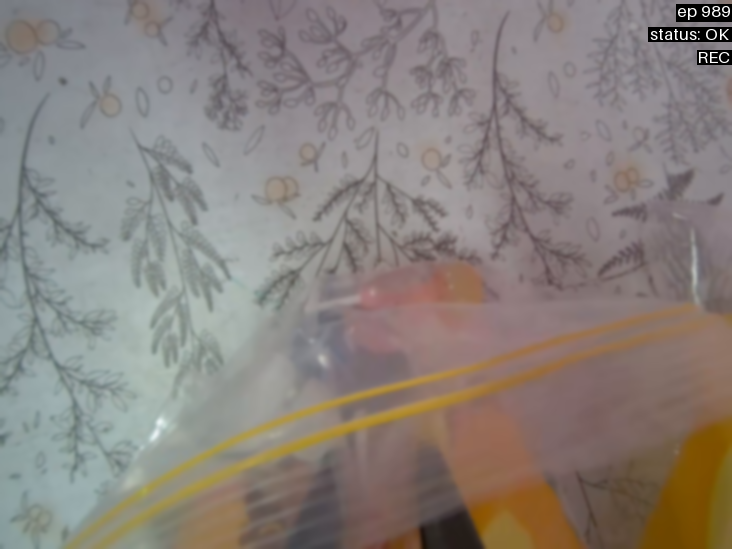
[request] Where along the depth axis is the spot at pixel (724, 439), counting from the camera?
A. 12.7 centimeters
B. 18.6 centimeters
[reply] A
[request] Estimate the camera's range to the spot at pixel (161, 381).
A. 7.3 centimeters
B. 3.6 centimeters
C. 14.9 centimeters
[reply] C
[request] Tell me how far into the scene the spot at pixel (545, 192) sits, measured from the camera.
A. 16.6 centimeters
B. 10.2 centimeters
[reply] A
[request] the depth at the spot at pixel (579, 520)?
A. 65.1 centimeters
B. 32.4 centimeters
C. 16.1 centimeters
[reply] C
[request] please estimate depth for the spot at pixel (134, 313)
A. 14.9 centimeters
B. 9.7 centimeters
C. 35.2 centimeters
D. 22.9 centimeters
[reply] A
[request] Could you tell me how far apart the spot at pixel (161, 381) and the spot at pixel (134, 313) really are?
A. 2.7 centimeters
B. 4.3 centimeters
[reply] A
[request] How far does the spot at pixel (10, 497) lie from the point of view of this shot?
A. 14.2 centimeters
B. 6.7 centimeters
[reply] A
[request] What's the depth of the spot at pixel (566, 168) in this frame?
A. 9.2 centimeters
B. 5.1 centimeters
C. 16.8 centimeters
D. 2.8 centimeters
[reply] C
